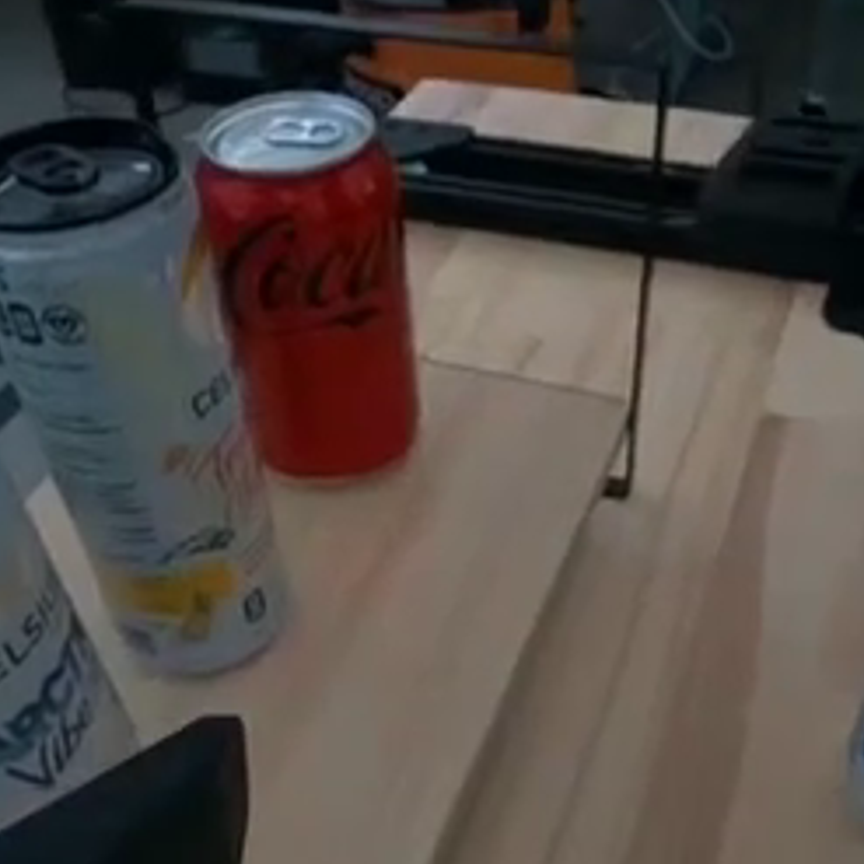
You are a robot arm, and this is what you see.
> If the silver can near (75, 197) and the red can near (299, 173) were accidentally swapped, on which side of the red can near (299, 173) would the silver can near (75, 197) then be, left or right?
right
> If the image were mirrored left-to-right, which side would the silver can near (75, 197) be on relative to the red can near (299, 173), right or left?
right
